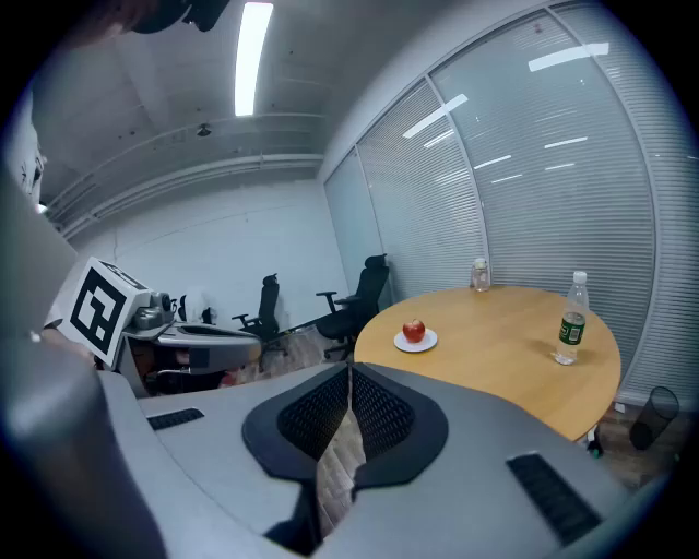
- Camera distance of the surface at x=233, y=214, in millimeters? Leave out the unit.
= 2178
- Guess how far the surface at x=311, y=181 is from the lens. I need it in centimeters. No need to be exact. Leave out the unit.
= 260
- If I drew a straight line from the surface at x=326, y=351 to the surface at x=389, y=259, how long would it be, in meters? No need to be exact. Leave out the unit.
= 1.24
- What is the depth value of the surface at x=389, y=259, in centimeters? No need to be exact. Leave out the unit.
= 178
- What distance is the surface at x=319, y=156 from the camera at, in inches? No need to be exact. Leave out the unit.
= 89
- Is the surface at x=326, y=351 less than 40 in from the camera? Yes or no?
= No.
